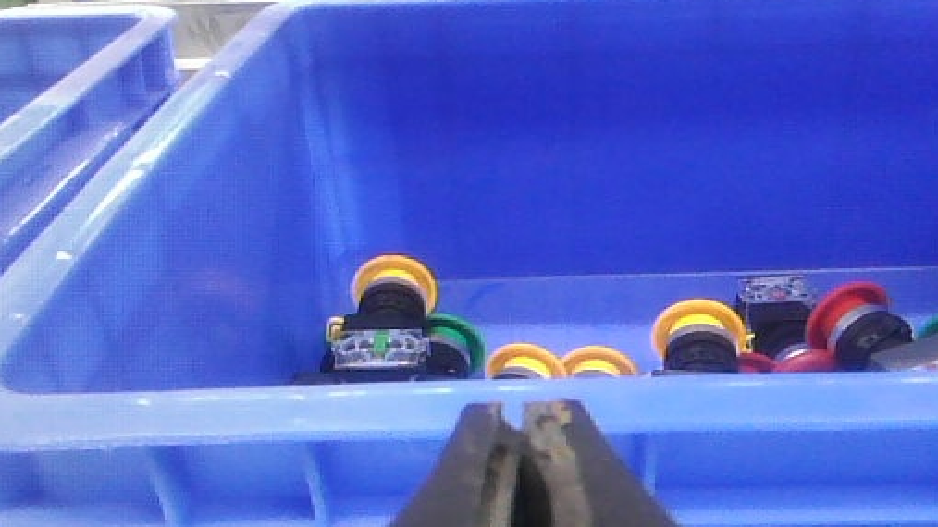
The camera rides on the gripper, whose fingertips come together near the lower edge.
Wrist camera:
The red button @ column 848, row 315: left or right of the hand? right
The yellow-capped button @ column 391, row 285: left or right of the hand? left
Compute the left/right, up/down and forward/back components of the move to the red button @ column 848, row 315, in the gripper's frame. right 141 mm, then down 82 mm, then forward 248 mm
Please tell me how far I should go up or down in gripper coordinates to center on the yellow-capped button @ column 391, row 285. down 76 mm
